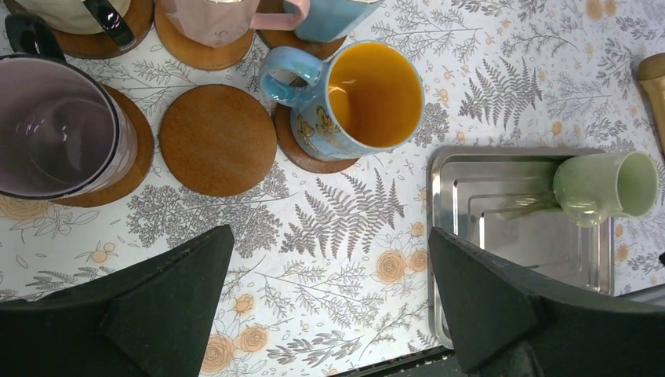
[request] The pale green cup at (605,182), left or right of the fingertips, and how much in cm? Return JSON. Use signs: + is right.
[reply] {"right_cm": 34.9}
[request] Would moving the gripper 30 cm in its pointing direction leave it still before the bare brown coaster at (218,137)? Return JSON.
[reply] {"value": false}
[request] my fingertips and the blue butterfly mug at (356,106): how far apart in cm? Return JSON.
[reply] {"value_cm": 23.8}
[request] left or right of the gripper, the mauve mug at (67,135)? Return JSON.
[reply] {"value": "left"}
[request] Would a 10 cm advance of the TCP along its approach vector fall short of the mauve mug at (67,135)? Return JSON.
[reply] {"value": true}
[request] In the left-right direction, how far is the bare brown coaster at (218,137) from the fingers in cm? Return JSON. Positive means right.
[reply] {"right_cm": -11.0}
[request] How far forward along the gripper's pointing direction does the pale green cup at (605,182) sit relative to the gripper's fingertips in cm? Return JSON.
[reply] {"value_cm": 20.2}
